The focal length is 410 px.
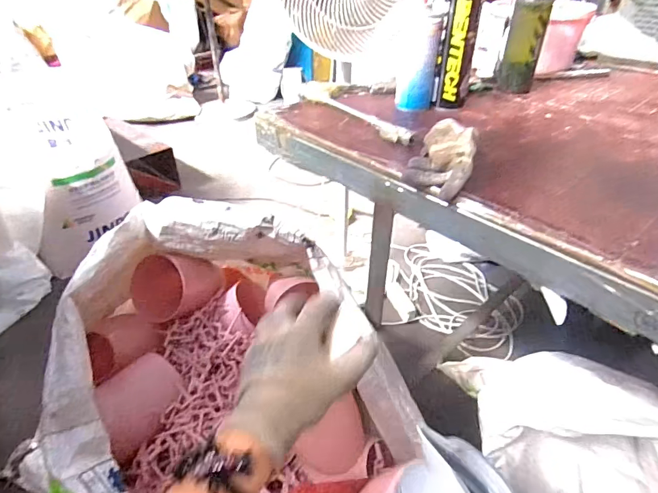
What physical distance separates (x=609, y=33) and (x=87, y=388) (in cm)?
220.9

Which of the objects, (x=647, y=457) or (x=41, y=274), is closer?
(x=647, y=457)

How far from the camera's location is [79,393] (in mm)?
608

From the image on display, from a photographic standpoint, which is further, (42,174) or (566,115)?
(42,174)

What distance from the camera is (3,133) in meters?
1.196

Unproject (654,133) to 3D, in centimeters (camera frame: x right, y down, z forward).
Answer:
(54.2, -18.8, 68.3)

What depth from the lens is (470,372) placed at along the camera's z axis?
965mm

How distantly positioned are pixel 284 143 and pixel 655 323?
1.860ft

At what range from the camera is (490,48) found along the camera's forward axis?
1.044m

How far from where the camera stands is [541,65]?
3.010 ft

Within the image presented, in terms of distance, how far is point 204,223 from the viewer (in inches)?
31.04

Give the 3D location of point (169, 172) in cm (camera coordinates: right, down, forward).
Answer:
(-77.7, -36.1, 200.2)

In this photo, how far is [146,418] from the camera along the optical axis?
2.294 ft

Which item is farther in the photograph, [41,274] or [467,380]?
[41,274]

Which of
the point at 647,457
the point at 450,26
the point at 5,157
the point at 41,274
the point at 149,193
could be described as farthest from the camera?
the point at 149,193

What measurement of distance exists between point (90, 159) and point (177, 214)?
78.8cm

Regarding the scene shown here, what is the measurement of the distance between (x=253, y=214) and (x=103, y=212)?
37.69 inches

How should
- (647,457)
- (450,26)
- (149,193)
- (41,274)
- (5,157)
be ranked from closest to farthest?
(450,26) < (647,457) < (5,157) < (41,274) < (149,193)

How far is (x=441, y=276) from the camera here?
1.434 metres

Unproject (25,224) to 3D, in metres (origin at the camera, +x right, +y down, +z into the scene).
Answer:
(-0.941, -0.068, 1.276)

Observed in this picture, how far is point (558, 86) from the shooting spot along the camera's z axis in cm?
89.4

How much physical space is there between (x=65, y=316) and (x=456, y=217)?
607mm

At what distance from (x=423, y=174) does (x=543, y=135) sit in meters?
0.288
